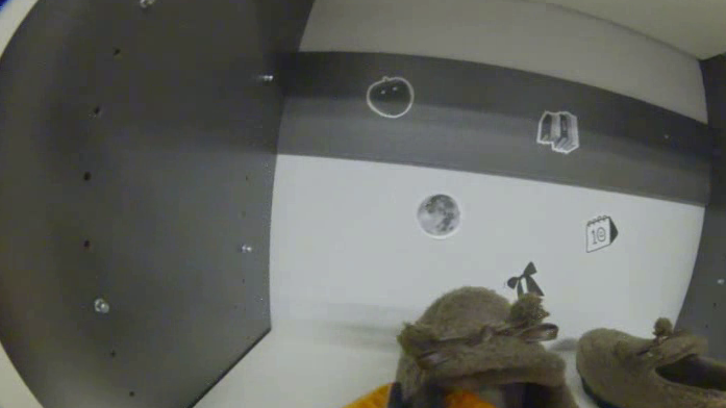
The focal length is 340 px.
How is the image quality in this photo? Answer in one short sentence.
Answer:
The image is a little soft and grainy, with wide-angle distortion that bends straight edges.
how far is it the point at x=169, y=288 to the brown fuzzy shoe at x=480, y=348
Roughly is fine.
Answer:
around 0.18 metres
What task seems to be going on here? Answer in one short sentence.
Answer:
It looks like a pair of fuzzy brown shoes is being handled or put in place, though the photo doesn't make the exact task clear.
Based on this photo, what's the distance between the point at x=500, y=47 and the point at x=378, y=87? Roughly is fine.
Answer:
around 0.13 metres
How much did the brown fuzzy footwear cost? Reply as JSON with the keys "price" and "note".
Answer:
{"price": null, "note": "The photo doesn't show what the footwear cost."}
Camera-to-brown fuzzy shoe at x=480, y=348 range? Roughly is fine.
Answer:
around 0.12 metres
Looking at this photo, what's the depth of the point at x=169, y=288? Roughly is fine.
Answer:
around 0.17 metres
